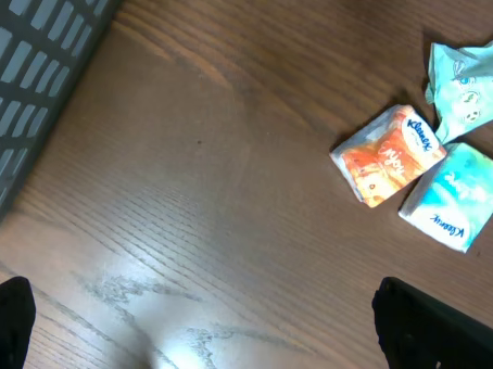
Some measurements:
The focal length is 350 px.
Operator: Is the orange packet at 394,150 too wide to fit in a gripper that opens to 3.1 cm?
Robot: Yep.
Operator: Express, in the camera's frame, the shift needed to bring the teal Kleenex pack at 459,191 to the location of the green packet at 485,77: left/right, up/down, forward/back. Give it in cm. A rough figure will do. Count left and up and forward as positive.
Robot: [-1, 9, -1]
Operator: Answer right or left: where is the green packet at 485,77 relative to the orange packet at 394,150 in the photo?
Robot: right
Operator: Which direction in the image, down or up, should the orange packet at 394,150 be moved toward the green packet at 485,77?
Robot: up
